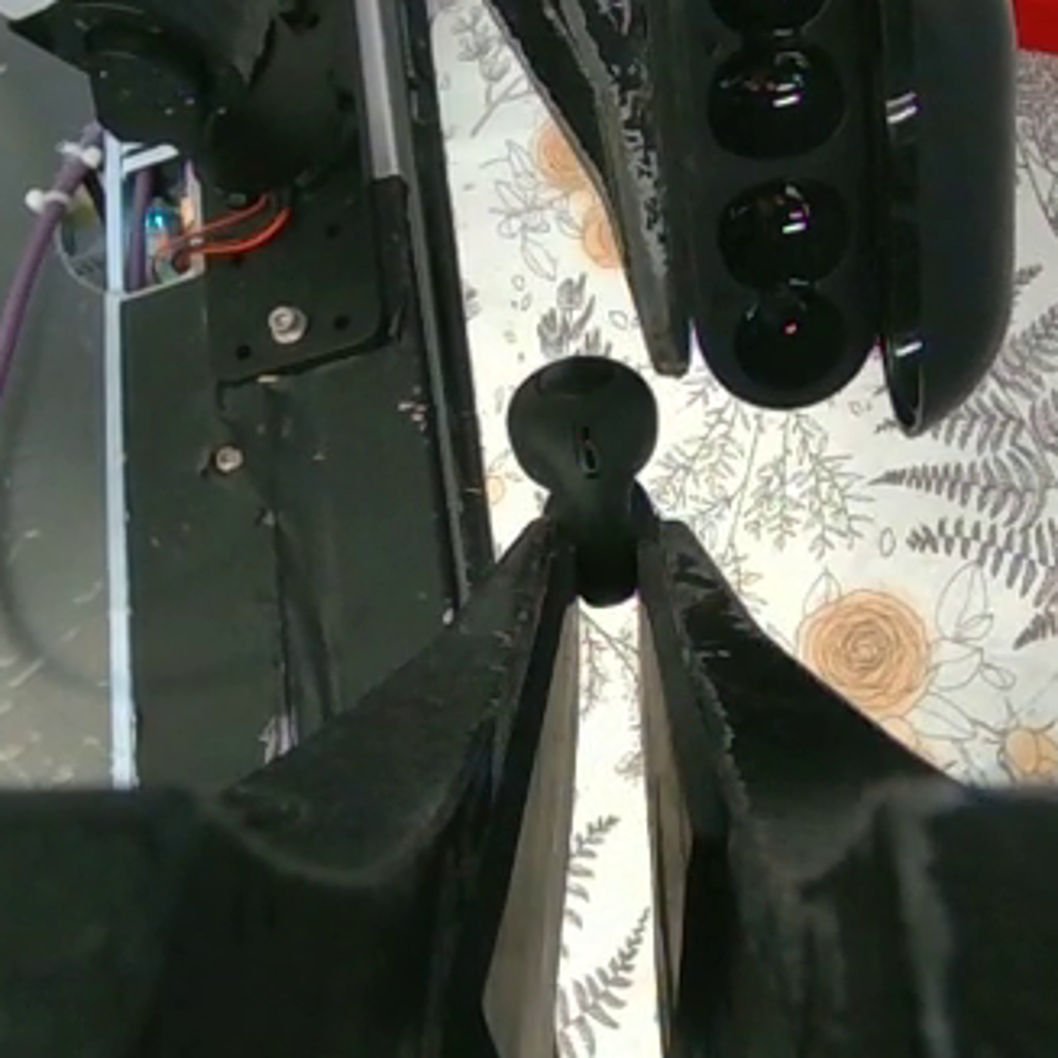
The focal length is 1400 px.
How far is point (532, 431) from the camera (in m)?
0.143
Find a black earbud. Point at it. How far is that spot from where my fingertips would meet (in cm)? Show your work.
Where the fingertips would meet: pixel (607, 551), depth ≈ 14.9 cm
Black earbud: pixel (584, 431), depth ≈ 14.1 cm
Forward = object depth − fingertip depth = 14.1 − 14.9 = -0.8 cm
Right of the fingertips ≈ -0.2 cm
Down from the fingertips ≈ -1.3 cm
Distance = √(forward² + right² + down²) = √((-0.8)² + (-0.2)² + (-1.3)²) = 1.5 cm
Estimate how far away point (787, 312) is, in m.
0.181
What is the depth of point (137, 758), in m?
0.479
